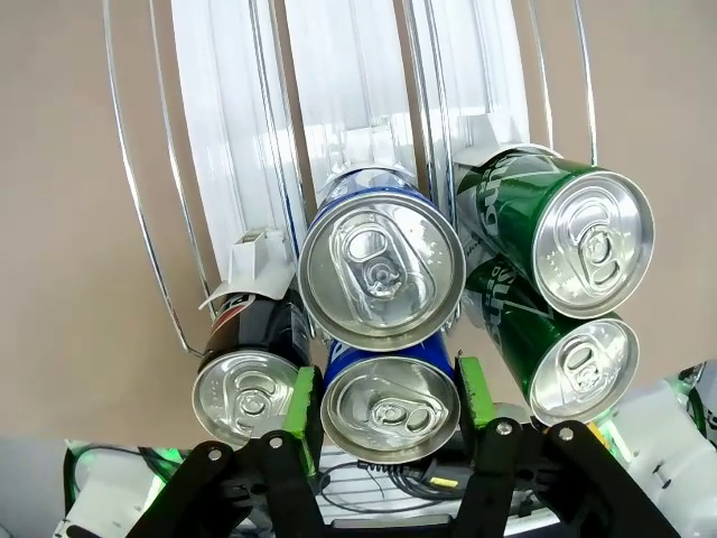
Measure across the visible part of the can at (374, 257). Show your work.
Physical size ≈ 5.0 cm
Opposite edges: (309, 230), (460, 294)
Size in pixels = √((460 - 309)² + (294 - 230)²) = 164 px
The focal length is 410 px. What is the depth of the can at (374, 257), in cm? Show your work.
Distance from the camera = focal length × physical size / size in pixels = 410 × 5.0 / 164 = 12.5 cm
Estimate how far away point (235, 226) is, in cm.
25.5
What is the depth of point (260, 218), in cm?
25.3
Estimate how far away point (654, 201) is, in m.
0.25
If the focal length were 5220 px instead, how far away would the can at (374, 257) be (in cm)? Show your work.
Distance from the camera = focal length × physical size / size in pixels = 5220 × 5.0 / 164 = 159.1 cm
